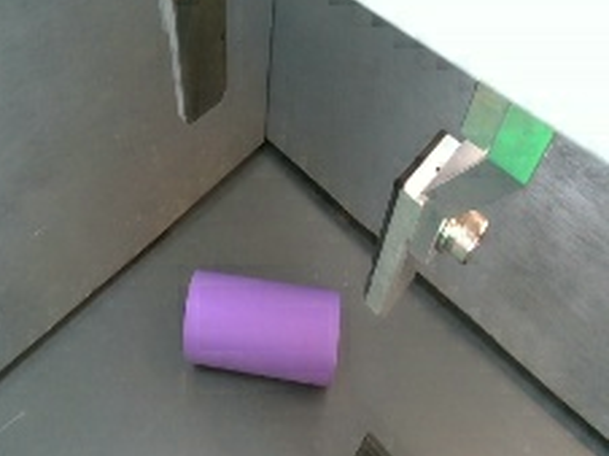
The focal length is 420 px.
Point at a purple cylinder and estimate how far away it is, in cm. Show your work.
Location: (233, 322)
Edges: (184, 316), (339, 340)
Size in the image = sqrt((339 - 184)**2 + (340 - 316)**2) = 157 px
True size ~ 10.0 cm
Distance = focal length * true size / size in the image = 420 * 10.0 / 157 = 26.8 cm
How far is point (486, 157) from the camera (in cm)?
9.6
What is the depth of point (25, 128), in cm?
30.0
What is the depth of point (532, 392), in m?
0.300
